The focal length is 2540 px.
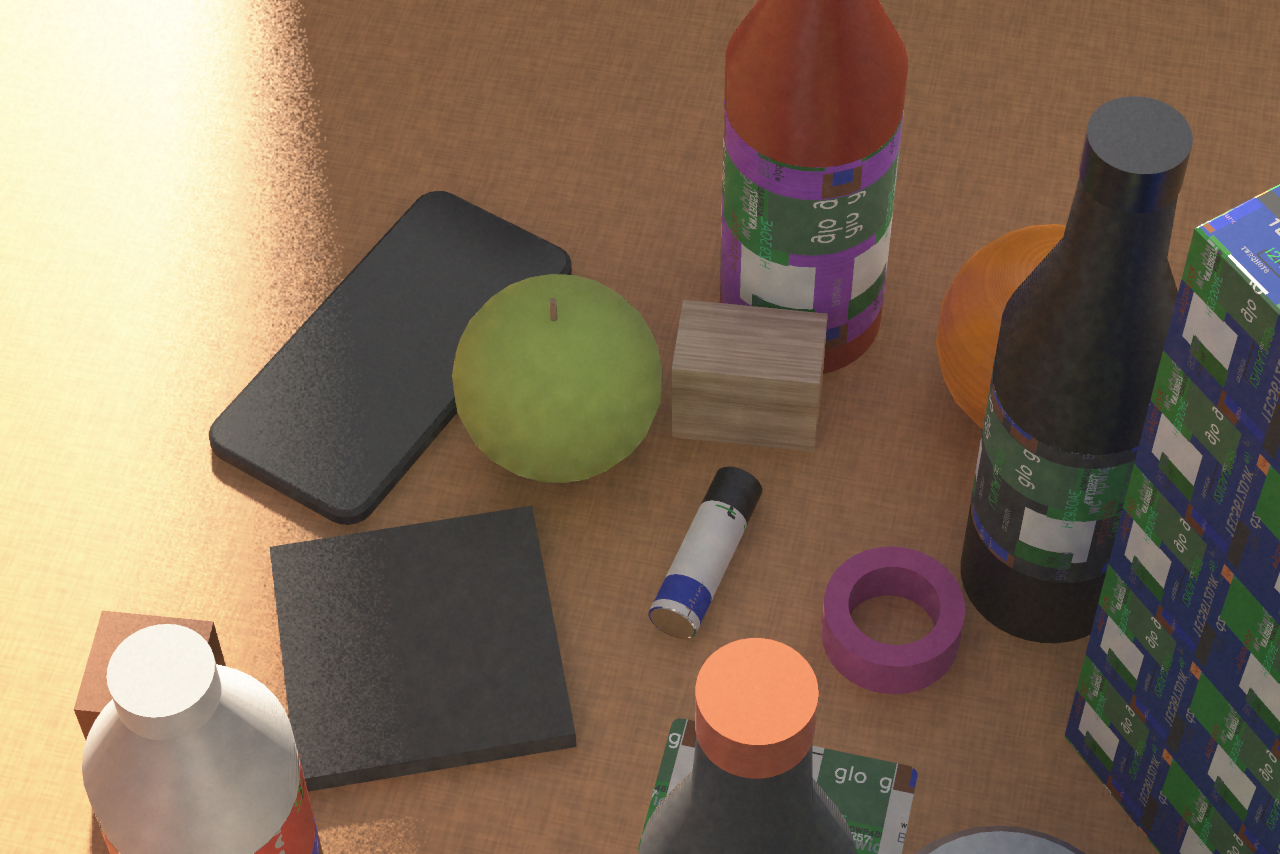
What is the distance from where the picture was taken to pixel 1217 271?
2.140 feet

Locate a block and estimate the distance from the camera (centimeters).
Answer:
(748,375), 91.1 centimeters

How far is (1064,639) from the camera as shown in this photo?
0.892 m

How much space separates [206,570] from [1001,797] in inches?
11.57

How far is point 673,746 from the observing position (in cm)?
87.0

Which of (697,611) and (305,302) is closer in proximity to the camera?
(697,611)

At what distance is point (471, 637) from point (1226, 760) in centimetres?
26.5

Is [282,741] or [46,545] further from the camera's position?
[46,545]

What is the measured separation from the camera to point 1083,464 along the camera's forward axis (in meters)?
0.804

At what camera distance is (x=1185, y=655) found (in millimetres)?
764

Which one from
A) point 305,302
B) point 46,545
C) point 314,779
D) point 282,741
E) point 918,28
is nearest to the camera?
point 282,741

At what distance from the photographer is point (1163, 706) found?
2.599 ft

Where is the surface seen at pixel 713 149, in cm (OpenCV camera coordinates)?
(3.0, -11.3, 103.1)

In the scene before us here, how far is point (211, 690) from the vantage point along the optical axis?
705 mm

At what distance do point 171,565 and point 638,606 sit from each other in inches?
6.69

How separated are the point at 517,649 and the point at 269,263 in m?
0.210

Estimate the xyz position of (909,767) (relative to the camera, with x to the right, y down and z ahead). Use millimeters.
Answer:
(92, 116, 864)

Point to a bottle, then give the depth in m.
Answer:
[193,756], 0.715 m

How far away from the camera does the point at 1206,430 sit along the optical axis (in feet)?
2.274
